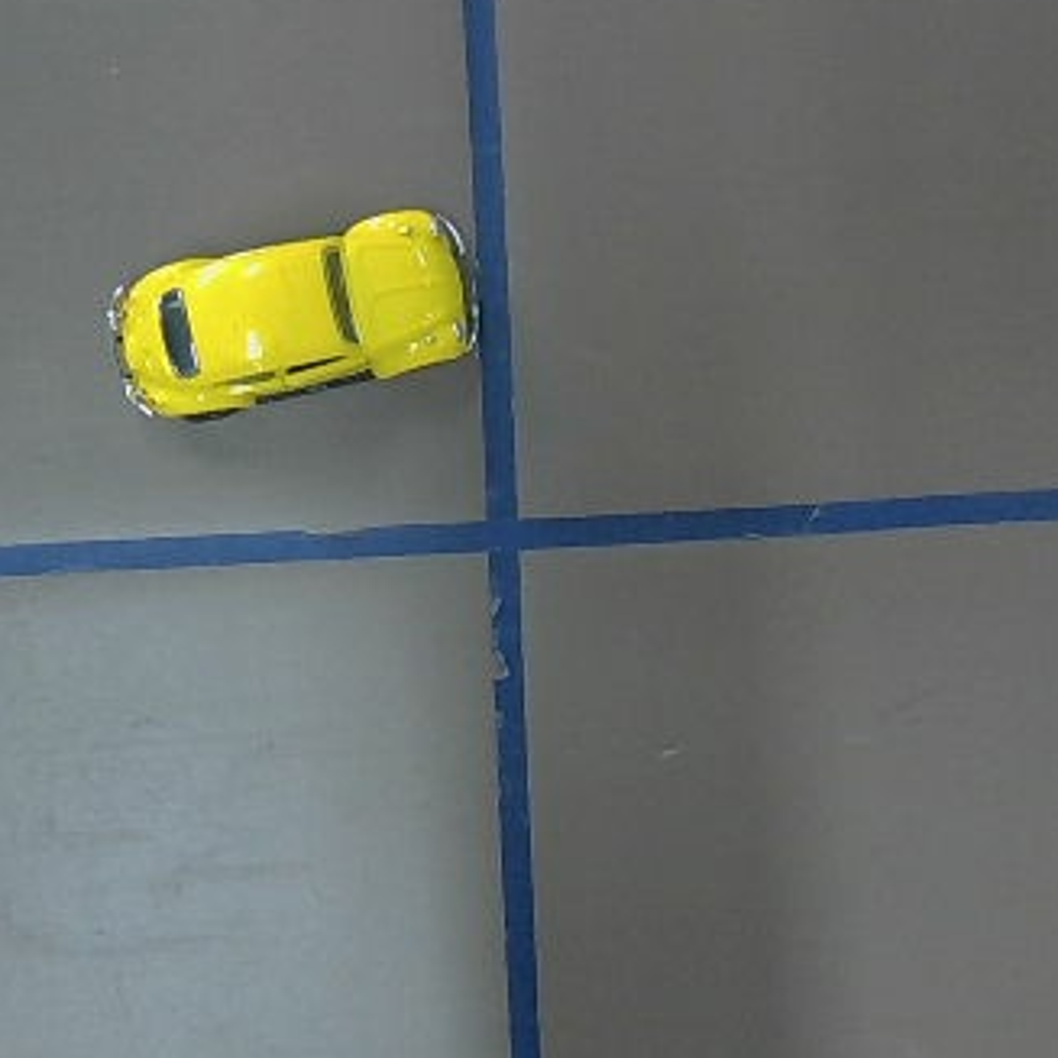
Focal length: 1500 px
<question>What width must the gripper clear to close on the yellow beetle car in m? Answer in JSON.</question>
<answer>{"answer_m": 0.04}</answer>
